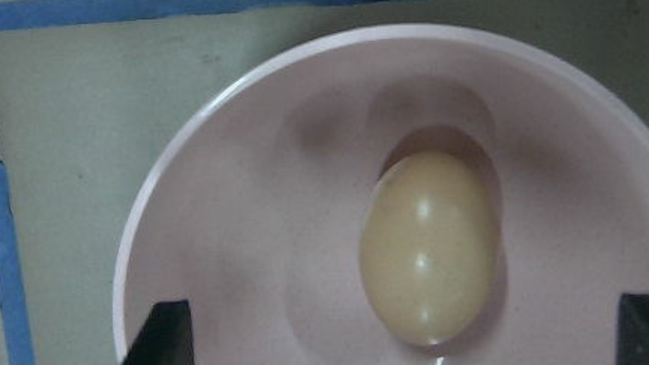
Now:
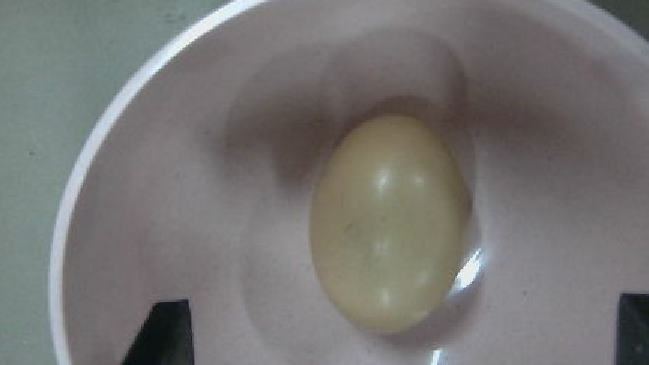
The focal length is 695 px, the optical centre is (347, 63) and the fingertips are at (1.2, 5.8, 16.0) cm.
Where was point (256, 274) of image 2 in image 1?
[303, 290]
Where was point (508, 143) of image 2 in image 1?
[526, 176]
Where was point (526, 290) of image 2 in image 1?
[541, 306]
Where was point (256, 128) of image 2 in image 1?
[300, 161]
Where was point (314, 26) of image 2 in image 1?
[343, 74]
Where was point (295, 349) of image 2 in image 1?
[335, 358]
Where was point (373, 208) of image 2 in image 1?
[414, 234]
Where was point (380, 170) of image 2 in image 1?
[420, 200]
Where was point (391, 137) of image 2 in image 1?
[429, 172]
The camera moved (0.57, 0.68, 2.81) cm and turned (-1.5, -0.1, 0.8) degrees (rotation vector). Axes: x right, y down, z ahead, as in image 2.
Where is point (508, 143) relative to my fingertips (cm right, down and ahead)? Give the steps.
Match in image 1: (526, 176)
Lens distortion: too large to triangulate
Depth by eye ≈ 20.0 cm
Right of the camera = (x - centre x) × depth / focal length = (508 - 347) × 20.0 / 695 = 4.6 cm
Down from the camera = (y - centre y) × depth / focal length = (143 - 63) × 20.0 / 695 = 2.3 cm
From the fingertips = (right, down, depth) - fingertips = (4.6, 2.3, 20.0) - (1.2, 5.8, 16.0) = (3.4, -3.5, 4.0) cm
Would closing now pinch that exact spot? no
